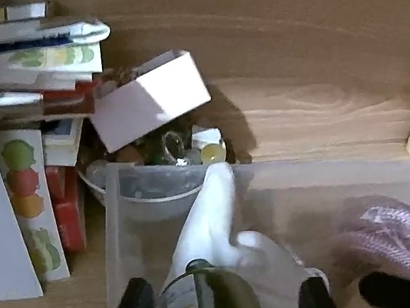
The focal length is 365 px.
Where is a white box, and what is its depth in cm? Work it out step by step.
Position in the image: (151, 102)
Edge pixels: (94, 126), (198, 71)
Span in pixels = √((198 − 94)² + (126 − 71)²) = 118 px
Actual span ≈ 7.1 cm
Distance = focal length × actual span ÷ span in pixels = 365 × 7.1 ÷ 118 = 22.0 cm
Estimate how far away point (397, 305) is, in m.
0.132
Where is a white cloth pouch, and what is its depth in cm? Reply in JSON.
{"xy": [222, 220], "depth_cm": 17.0}
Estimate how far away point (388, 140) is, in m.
0.413
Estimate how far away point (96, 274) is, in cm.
23.0
